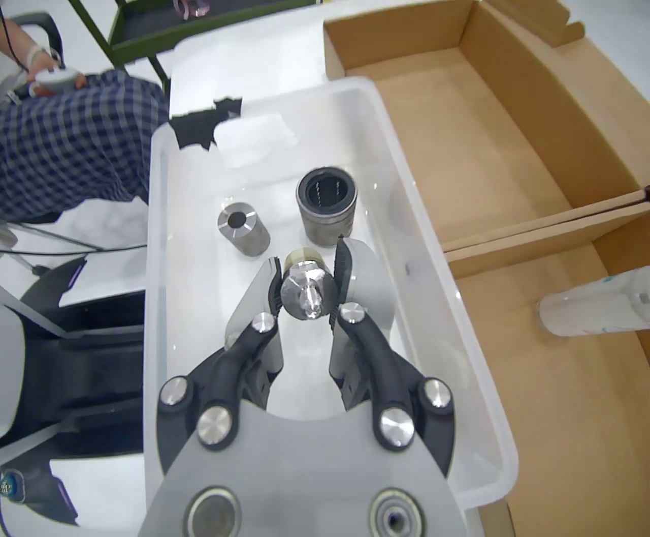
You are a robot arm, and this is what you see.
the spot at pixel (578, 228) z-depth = 17.1 centimeters
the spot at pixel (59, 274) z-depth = 55.2 centimeters
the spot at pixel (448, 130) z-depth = 28.9 centimeters
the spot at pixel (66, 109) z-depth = 35.3 centimeters
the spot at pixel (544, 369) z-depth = 19.8 centimeters
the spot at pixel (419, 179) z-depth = 27.2 centimeters
